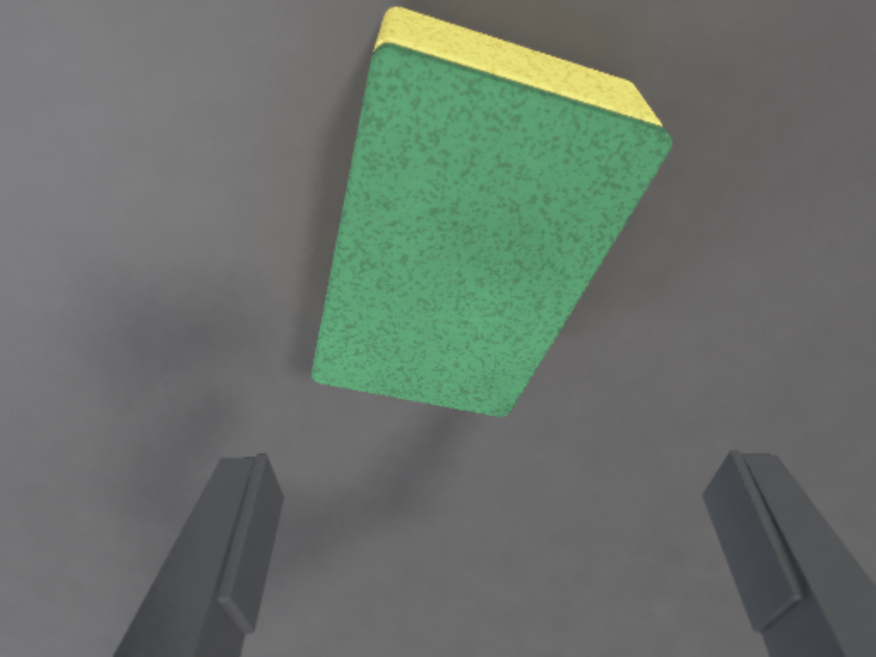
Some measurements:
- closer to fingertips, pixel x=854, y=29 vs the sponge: The sponge.
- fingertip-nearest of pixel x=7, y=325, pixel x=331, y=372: Pixel x=331, y=372.
